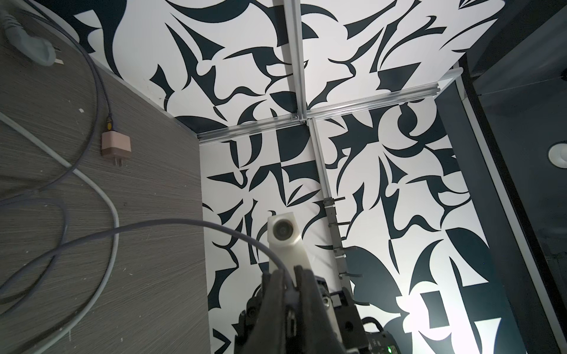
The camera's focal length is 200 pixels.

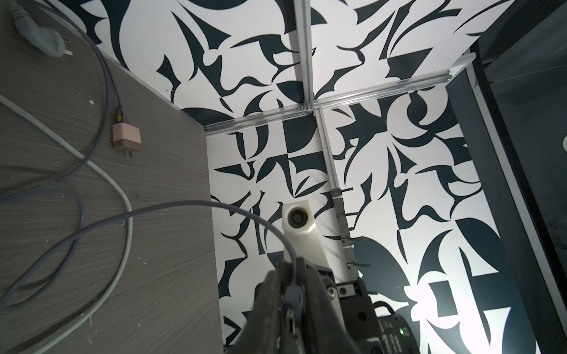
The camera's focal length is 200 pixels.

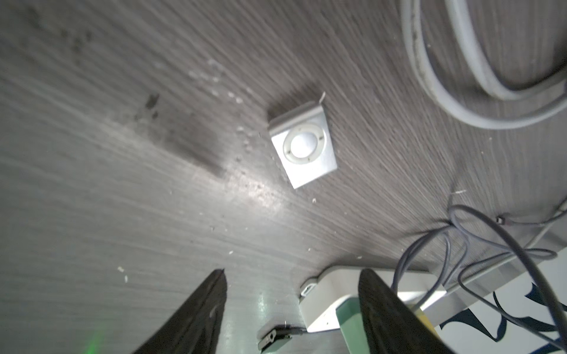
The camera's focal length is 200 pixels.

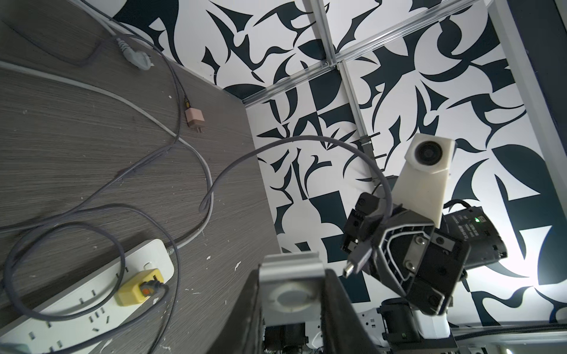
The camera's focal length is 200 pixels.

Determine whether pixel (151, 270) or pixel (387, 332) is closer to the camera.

Pixel (151, 270) is closer.

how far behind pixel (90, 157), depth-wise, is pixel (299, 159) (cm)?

Estimated 56 cm.

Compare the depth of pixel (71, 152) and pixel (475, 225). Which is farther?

Looks like pixel (71, 152).

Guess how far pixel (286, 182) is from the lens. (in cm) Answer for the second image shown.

The depth is 76 cm.

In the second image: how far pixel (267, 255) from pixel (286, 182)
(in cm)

approx 26 cm

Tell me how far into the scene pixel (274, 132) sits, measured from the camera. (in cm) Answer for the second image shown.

Around 80 cm.

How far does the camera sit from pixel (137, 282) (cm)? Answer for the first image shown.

I'd say 40 cm.

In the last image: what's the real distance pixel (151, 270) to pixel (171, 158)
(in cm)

Approximately 25 cm.

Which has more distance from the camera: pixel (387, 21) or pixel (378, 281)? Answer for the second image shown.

Pixel (378, 281) is further.

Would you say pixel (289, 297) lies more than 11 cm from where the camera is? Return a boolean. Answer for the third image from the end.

False

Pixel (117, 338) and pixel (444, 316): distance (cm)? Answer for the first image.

It's about 85 cm.

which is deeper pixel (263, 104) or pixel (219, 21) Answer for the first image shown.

That would be pixel (263, 104).

